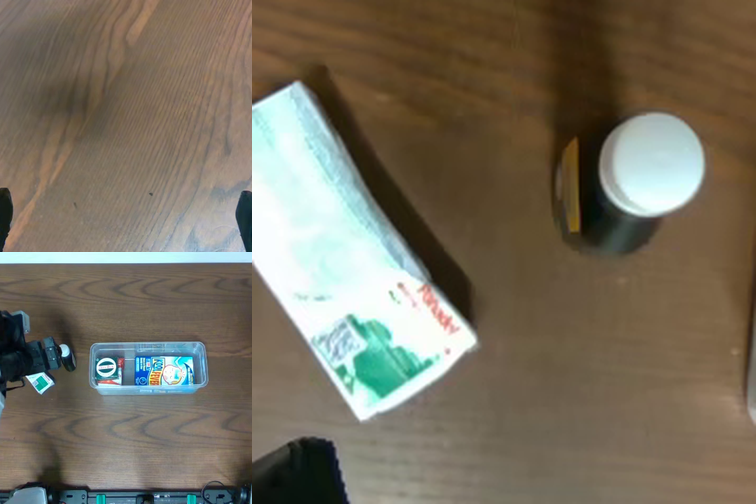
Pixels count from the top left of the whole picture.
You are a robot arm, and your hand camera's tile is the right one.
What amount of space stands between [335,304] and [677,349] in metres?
0.15

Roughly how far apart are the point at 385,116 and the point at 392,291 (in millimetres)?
80

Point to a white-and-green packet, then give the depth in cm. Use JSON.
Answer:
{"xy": [327, 279], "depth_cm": 26.7}

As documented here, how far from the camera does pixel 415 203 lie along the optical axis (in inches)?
11.91

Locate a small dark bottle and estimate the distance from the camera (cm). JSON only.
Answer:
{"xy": [642, 178], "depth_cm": 19.5}

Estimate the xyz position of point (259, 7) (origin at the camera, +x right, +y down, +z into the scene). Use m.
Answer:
(-0.097, -0.100, 0.301)

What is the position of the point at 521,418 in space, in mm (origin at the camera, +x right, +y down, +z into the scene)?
(9, 71, 302)

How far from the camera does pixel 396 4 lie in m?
0.30

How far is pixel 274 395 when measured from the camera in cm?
29.6

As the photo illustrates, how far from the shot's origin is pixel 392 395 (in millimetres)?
271

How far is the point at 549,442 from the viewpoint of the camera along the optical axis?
0.30 metres

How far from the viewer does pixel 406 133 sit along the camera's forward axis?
30.3cm

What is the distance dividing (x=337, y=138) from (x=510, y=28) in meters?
0.09

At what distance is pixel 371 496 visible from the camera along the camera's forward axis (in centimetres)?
29.7

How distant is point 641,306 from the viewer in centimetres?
30.7

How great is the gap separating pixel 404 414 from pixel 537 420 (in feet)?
0.18
